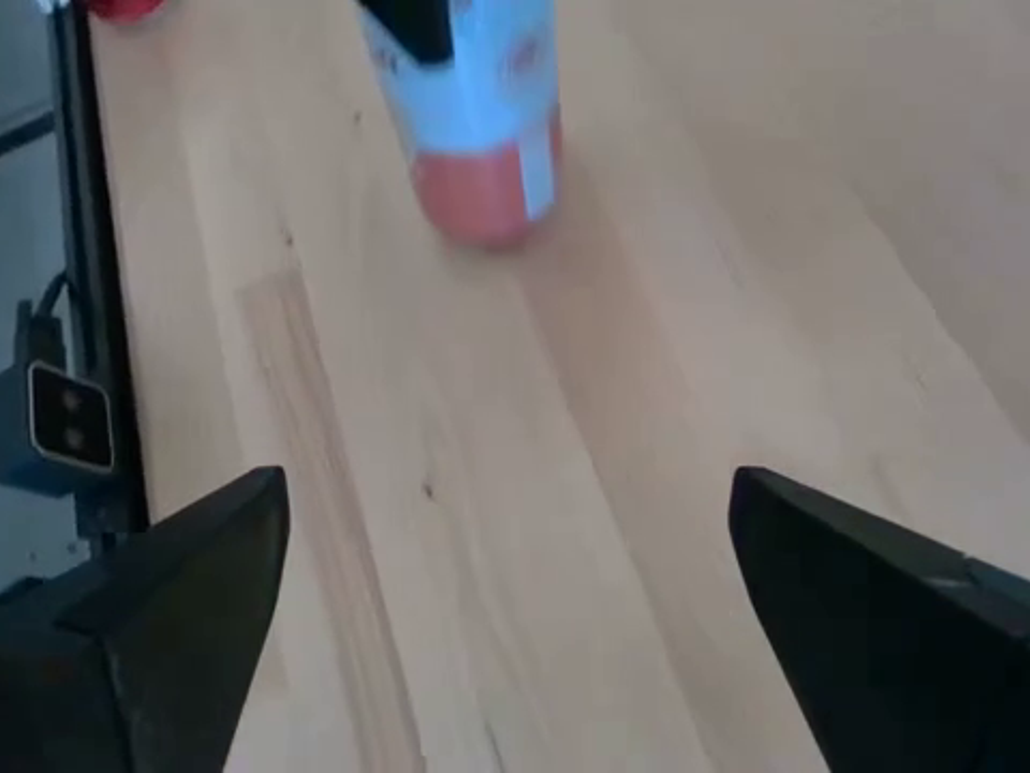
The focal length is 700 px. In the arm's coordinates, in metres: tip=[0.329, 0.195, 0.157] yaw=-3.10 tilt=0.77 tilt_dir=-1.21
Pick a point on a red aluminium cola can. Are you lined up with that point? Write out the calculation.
Red aluminium cola can: pixel (462, 52)
Spot straight below the gripper: (615, 591)
Error right in the picture ≈ -0.026 m
Error up in the picture ≈ 0.162 m
Picture right, in the arm's axes = (cos(yaw), sin(yaw)) = (cos(-3.10), sin(-3.10)) = (-0.999, -0.042)
Picture up, in the arm's axes = (-sin(yaw), cos(yaw)) = (0.042, -0.999)
Move = error right · picture right + error up · picture up = -0.026 · (-0.999, -0.042) + 0.162 · (0.042, -0.999) = (0.033, -0.161) m
New position = tip + move = (0.329, 0.195) + (0.033, -0.161) = (0.362, 0.034) m
Distance to move = √(0.033² + (-0.161)²) = 0.164 m
Lined up (within 0.02 m)? 0.164 ≥ 0.02, so no
